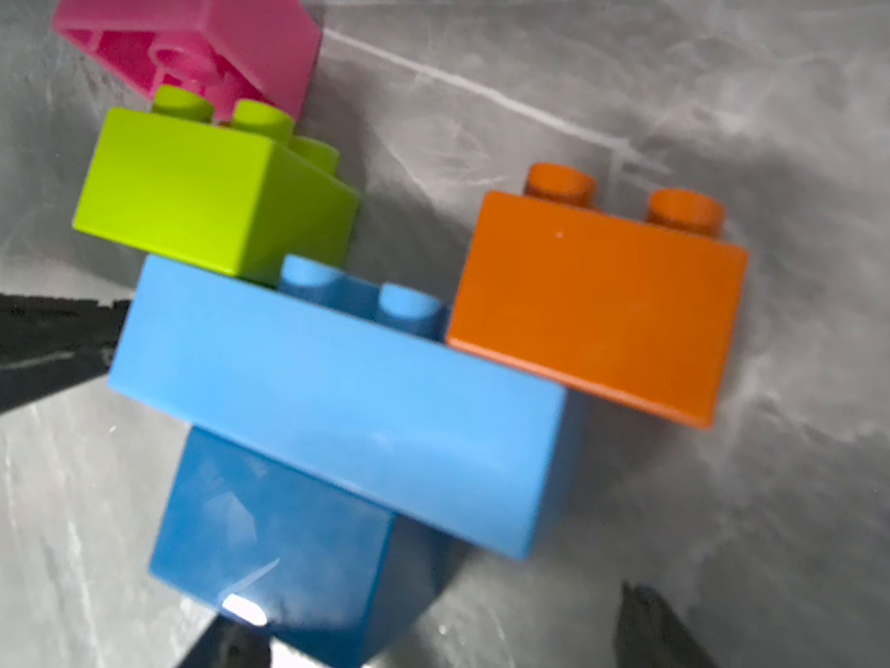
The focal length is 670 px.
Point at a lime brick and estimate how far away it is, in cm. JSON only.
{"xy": [223, 198], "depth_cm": 9.1}
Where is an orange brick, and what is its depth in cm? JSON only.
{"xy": [594, 297], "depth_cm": 7.4}
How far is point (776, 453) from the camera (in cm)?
9.4
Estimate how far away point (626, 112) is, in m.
0.109
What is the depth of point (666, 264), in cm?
7.3
